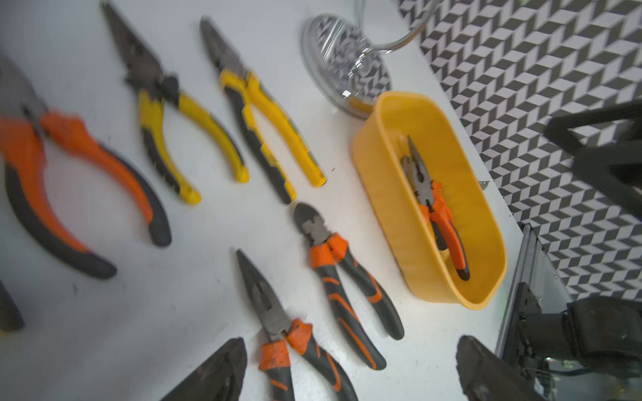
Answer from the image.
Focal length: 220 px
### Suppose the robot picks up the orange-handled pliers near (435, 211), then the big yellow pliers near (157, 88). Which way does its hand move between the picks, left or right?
Left

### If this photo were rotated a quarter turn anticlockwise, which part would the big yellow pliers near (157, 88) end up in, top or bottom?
Bottom

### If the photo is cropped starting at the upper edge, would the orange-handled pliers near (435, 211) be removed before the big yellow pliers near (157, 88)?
No

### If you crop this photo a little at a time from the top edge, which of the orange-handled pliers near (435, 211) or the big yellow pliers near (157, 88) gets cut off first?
The big yellow pliers

